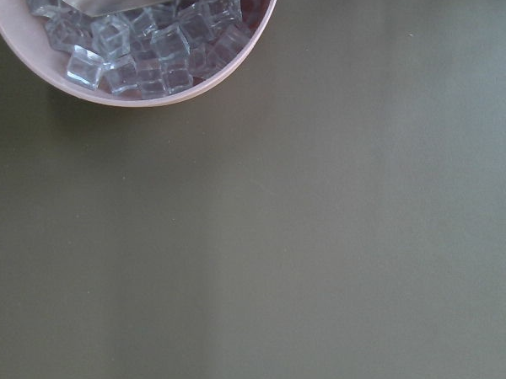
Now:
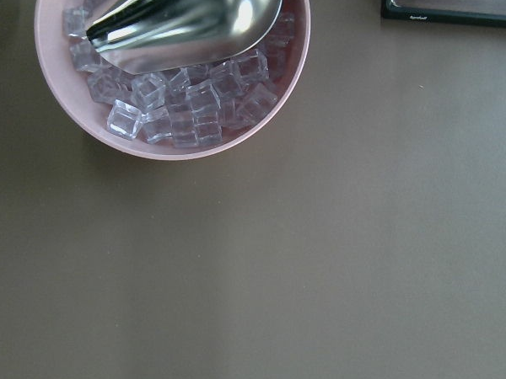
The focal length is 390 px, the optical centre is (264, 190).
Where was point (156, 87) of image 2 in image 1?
[119, 31]
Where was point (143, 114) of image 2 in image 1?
[106, 62]
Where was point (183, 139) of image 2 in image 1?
[150, 89]
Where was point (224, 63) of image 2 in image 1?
[193, 5]
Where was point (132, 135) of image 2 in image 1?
[95, 84]
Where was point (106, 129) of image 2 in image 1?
[65, 77]
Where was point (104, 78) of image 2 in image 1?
[62, 24]
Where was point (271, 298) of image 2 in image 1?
[252, 263]
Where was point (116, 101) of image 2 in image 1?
[75, 47]
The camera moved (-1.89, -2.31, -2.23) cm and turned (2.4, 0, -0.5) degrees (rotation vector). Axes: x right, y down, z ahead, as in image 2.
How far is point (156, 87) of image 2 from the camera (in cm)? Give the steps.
Same point in image 1: (119, 31)
Lens distortion: small
With the camera's turn undone = (119, 31) rotated by (-2.4, 0, 0.5) degrees = (123, 49)
Shift in y = 49 - 87 = -38 px
Pixels from centre = 49 - 190 = -141 px
Depth = (focal length · move down - pixels from centre · move ahead) / shift = (390 · (-2.31) - (-141) · (-2.23)) / (-38) = (-900.9 - 314.43) / (-38) = -1215.33 / (-38) = 32.0 cm
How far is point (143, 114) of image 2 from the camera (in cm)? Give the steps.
Same point in image 1: (106, 62)
Lens distortion: small
With the camera's turn undone = (106, 62) rotated by (-2.4, 0, 0.5) degrees = (109, 79)
Shift in y = 79 - 114 = -35 px
Pixels from centre = 79 - 190 = -111 px
Depth = (focal length · move down - pixels from centre · move ahead) / shift = (390 · (-2.31) - (-111) · (-2.23)) / (-35) = (-900.9 - 247.53) / (-35) = -1148.43 / (-35) = 32.8 cm
